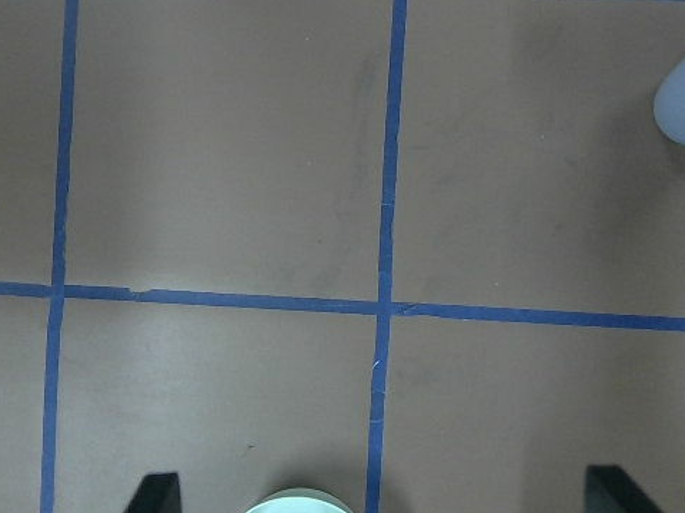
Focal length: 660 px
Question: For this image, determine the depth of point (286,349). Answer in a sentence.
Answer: The camera sees point (286,349) at a depth of 480 mm.

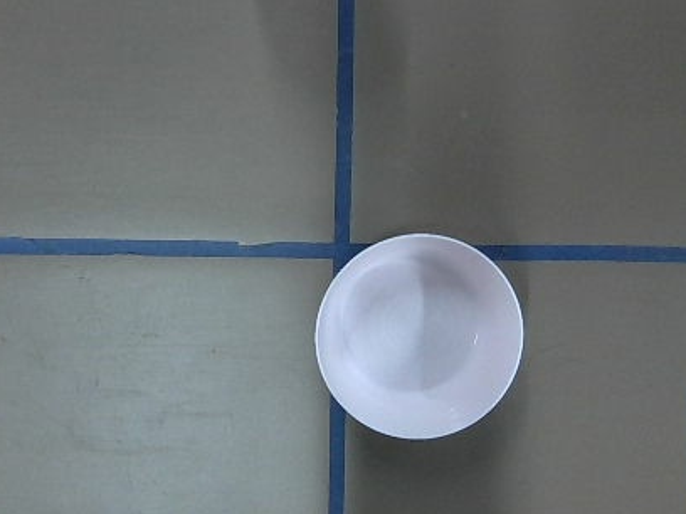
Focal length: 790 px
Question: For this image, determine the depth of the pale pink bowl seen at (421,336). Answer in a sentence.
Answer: The camera sees the pale pink bowl seen at (421,336) at a depth of 486 mm.

